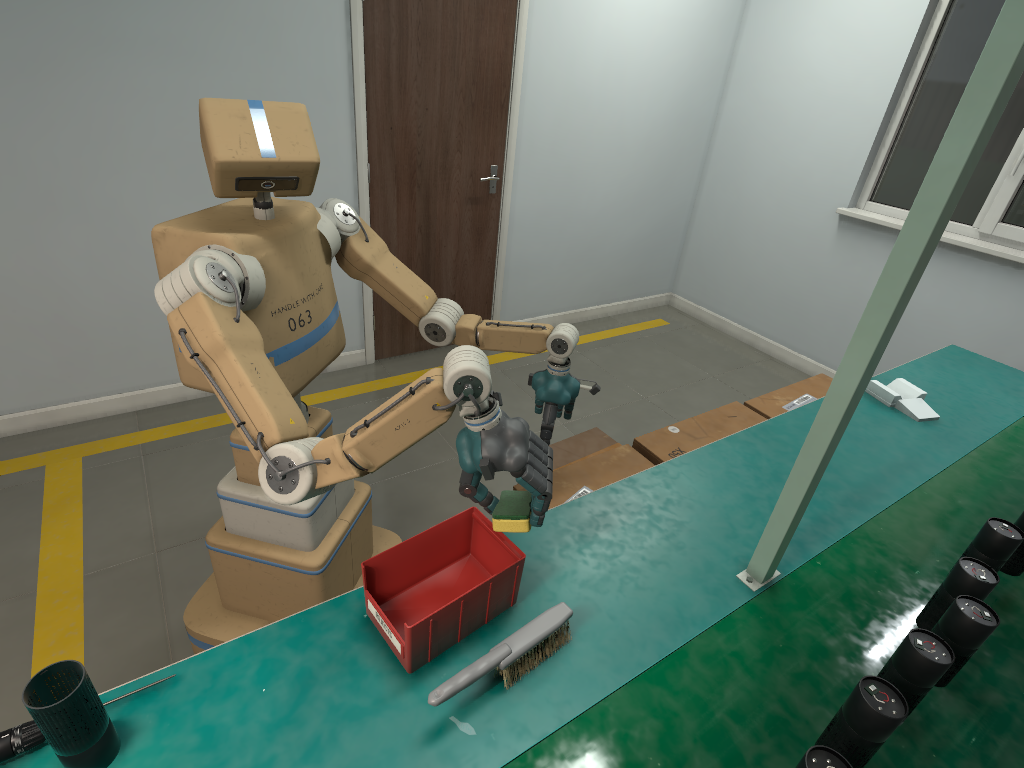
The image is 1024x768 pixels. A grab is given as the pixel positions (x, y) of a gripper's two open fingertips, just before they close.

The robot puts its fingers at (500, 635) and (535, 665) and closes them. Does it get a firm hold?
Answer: Yes

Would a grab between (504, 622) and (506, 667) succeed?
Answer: No

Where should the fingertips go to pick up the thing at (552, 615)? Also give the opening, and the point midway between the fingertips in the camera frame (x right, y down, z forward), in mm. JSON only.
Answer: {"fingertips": [[512, 630], [517, 675]], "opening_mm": 78, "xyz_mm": [5, 430, 885]}

